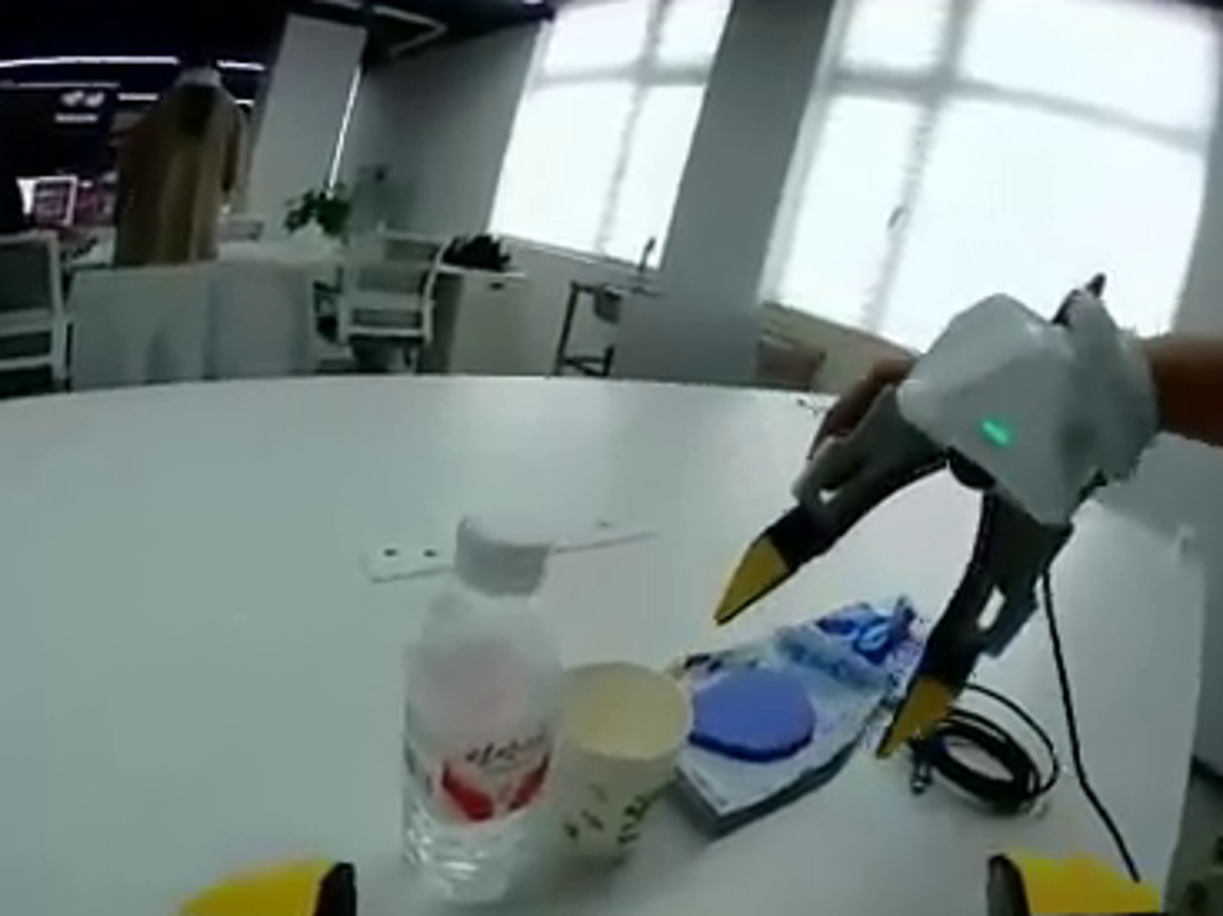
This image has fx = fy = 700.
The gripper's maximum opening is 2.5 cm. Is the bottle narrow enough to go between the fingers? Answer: no
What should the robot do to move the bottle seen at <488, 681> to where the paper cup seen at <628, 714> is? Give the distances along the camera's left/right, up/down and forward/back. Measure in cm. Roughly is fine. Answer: right 4 cm, down 3 cm, forward 8 cm
